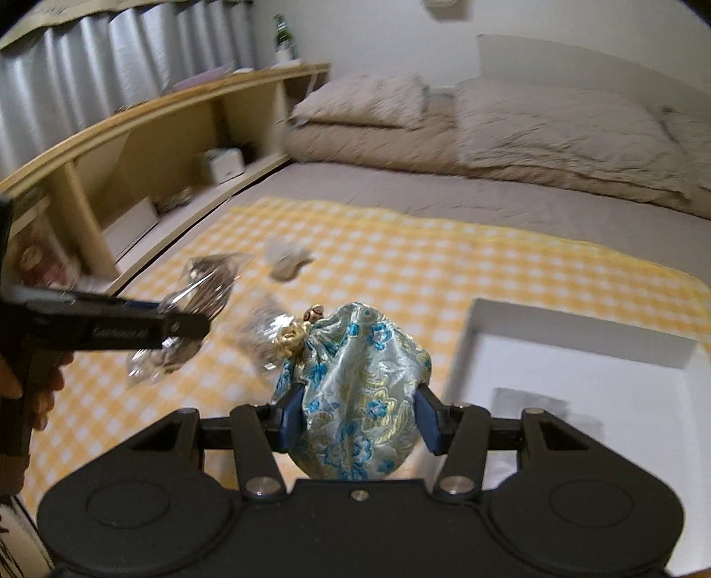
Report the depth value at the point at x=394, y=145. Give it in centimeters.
~81.6 cm
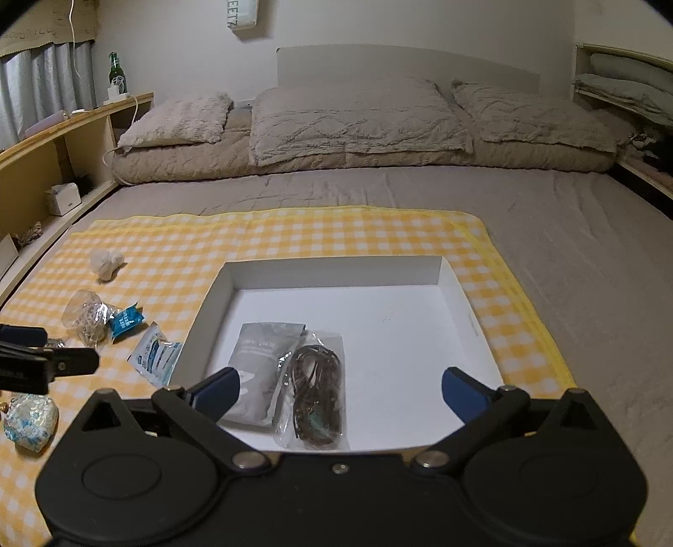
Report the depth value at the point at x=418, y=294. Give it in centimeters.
~44.2 cm
